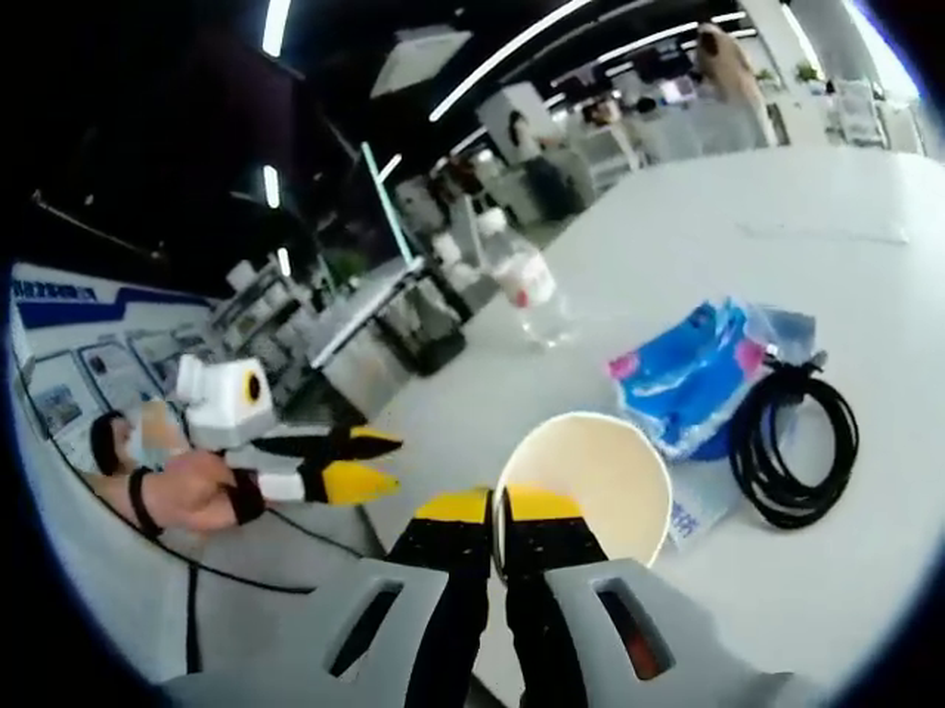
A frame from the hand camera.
> I'm wondering whether the bottle at (513, 261) is less wide than 4 centimeters.
No
> which one closer to camera, the bottle at (513, 261) or the paper cup at (592, 457)?
paper cup
